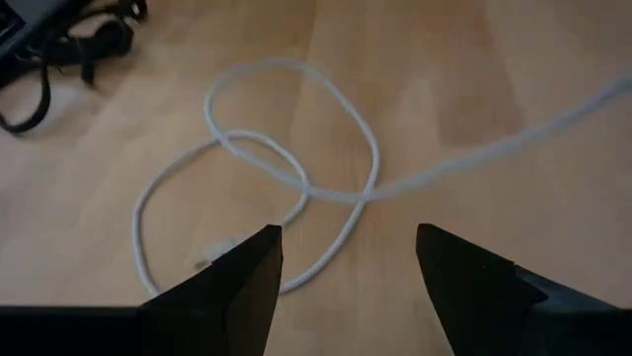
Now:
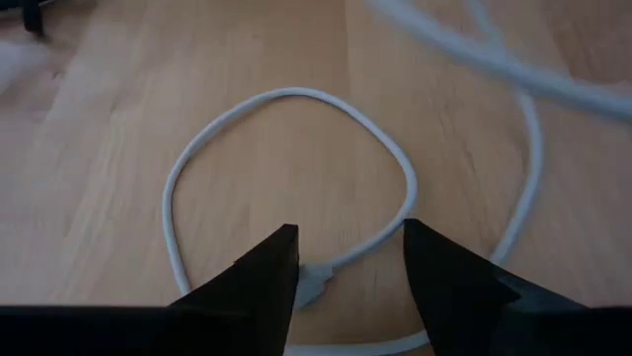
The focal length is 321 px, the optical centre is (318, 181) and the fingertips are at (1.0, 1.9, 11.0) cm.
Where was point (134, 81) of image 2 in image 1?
[146, 120]
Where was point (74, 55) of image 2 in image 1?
[110, 99]
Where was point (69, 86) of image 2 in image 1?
[101, 121]
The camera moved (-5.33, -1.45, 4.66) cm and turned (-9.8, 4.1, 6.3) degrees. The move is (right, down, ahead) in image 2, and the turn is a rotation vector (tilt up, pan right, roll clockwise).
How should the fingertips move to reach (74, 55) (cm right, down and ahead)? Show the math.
In image 1: (110, 99)
Lens distortion: small
With the camera's turn undone = (110, 99) rotated by (9.8, -4.1, -6.3) degrees = (50, 59)
Shift in x = 50 - 74 = -24 px
Pixels from centre = 50 - 318 = -268 px
Depth = (focal length * move right - pixels from centre * move ahead) / shift = (321 * (-5.33) - (-268) * 4.66) / (-24) = (-1710.93 - (-1248.88)) / (-24) = -462.05 / (-24) = 19.3 cm
Right of the camera ~ -14.9 cm
Down from the camera ~ -7.6 cm
From the fingertips = (right, down, depth) - fingertips = (-14.9, -7.6, 19.3) - (1.0, 1.9, 11.0) = (-15.9, -9.5, 8.3) cm
Would closing now pinch that exact spot? no
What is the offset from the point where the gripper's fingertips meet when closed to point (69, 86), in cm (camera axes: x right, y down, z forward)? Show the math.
In image 1: (101, 121)
Lens distortion: small
With the camera's turn undone = (101, 121) rotated by (9.8, -4.1, -6.3) degrees = (46, 85)
Shift in x = 46 - 69 = -23 px
Pixels from centre = 46 - 318 = -272 px
Depth = (focal length * move right - pixels from centre * move ahead) / shift = (321 * (-5.33) - (-272) * 4.66) / (-23) = (-1710.93 - (-1267.52)) / (-23) = -443.41 / (-23) = 19.3 cm
Right of the camera ~ -15.2 cm
Down from the camera ~ -5.8 cm
From the fingertips = (right, down, depth) - fingertips = (-15.2, -5.8, 19.3) - (1.0, 1.9, 11.0) = (-16.2, -7.7, 8.3) cm
Would closing now pinch that exact spot? no
